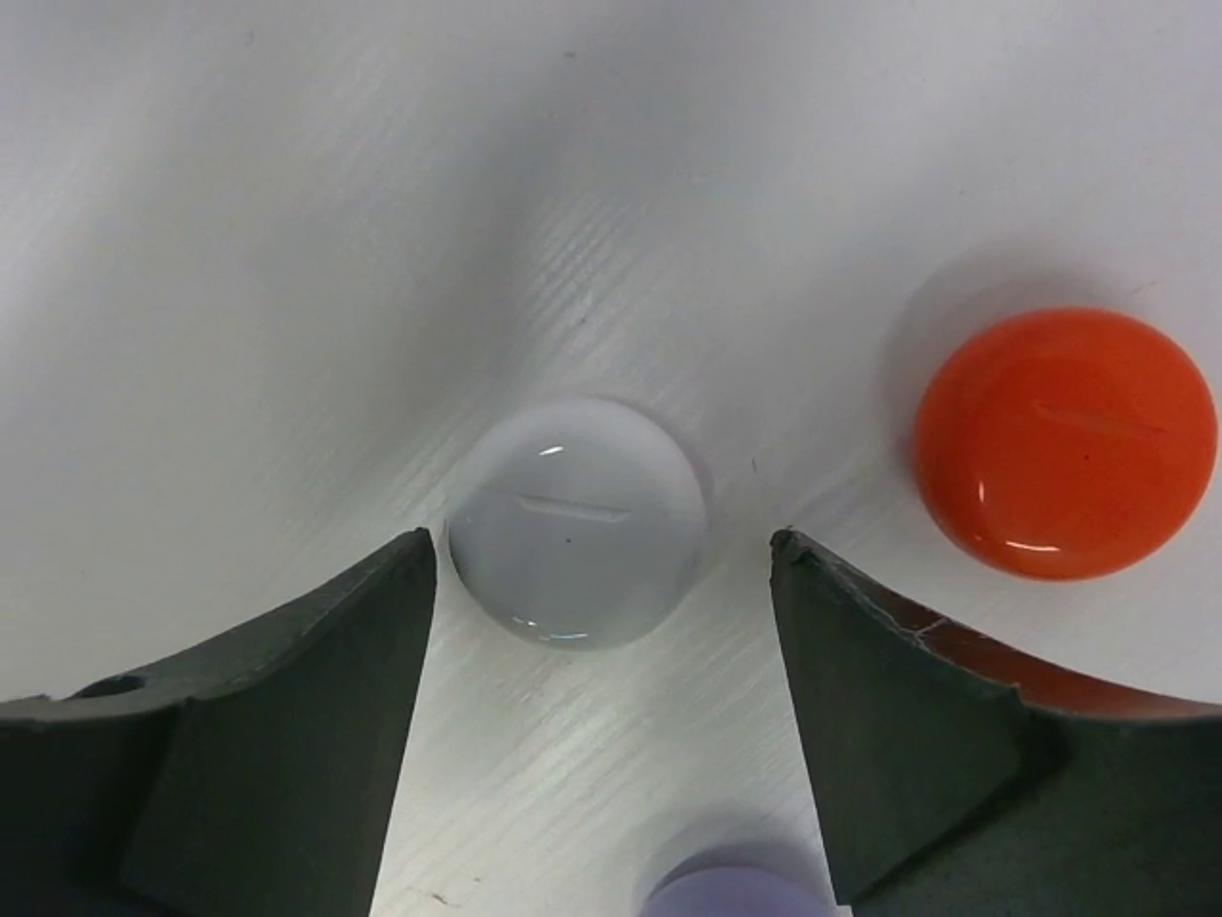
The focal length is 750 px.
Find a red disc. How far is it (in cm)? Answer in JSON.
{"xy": [1066, 434], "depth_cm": 12.6}
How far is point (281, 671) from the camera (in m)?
0.080
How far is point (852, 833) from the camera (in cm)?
10.1
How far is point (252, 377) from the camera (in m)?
0.154
